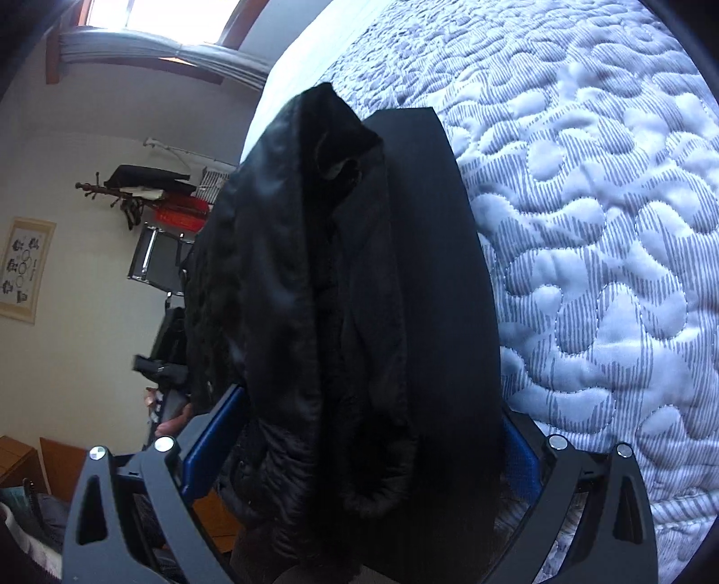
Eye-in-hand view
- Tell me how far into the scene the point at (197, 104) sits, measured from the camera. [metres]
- 1.624 m.
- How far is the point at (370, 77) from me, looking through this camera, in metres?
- 0.237 m.
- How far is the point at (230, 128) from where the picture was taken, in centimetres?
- 199.0 cm.
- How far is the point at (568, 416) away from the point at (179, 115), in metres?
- 2.924 m.
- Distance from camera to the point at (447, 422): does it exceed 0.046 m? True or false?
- True.
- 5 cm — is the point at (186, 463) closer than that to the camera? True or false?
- False.
